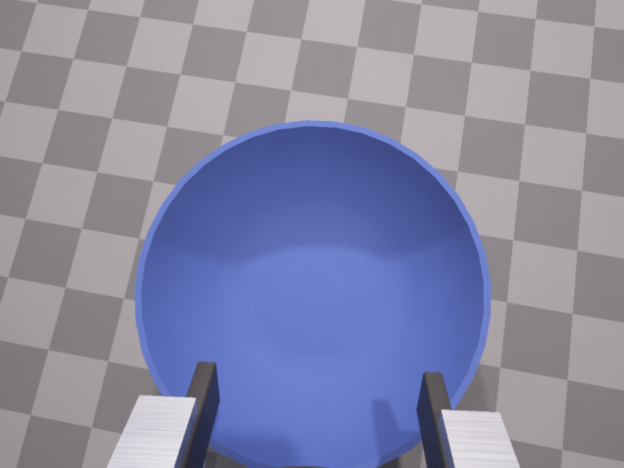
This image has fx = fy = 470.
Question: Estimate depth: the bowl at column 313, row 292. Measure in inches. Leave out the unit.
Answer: 9.7

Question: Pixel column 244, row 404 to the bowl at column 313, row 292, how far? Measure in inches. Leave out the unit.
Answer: 2.5

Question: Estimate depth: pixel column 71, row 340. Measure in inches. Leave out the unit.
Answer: 9.9

